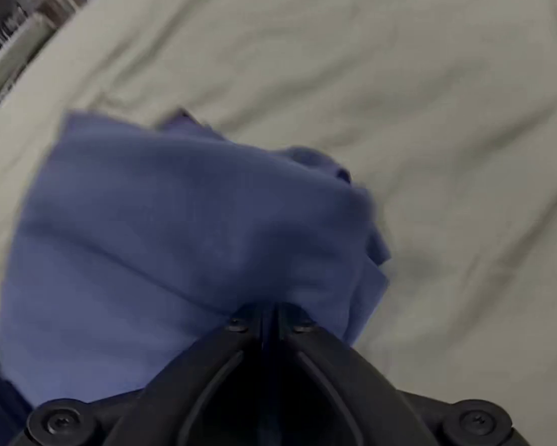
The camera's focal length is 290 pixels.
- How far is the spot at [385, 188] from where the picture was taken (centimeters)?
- About 13.5 centimeters.
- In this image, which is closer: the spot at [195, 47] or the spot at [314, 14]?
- The spot at [314, 14].
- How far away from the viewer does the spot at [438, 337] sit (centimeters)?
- About 10.5 centimeters.
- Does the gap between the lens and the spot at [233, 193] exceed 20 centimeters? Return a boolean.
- False
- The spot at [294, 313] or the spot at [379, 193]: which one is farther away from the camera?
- The spot at [379, 193].
